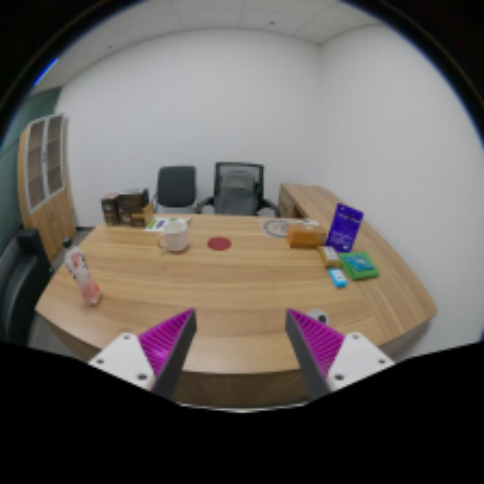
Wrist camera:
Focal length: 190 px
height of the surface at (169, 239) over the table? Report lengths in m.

0.064 meters

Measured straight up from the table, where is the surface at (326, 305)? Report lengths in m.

0.000 meters

